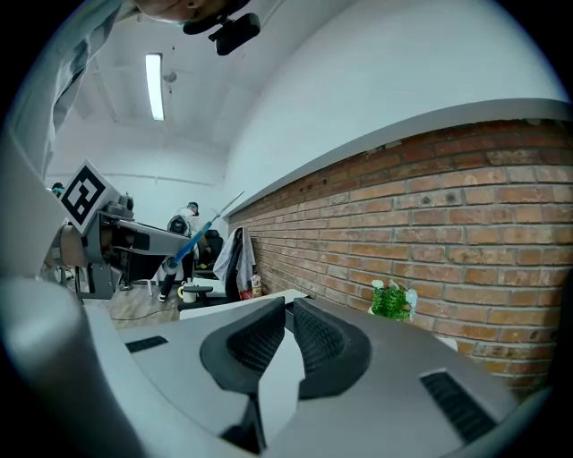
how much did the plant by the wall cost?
Can't tell the plant's price from a photo.
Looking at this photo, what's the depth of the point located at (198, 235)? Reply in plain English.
Close to 18.2 centimetres.
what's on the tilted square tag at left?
black and white marker pattern
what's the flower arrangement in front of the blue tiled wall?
The wall behind the green plant with white flowers is reddish-brown brick, not blue tile.
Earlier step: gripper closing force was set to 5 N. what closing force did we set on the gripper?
The gripper closing force was set to 5 N.
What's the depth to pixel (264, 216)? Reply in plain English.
133.2 centimetres.
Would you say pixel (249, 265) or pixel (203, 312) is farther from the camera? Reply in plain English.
Farther: pixel (249, 265)
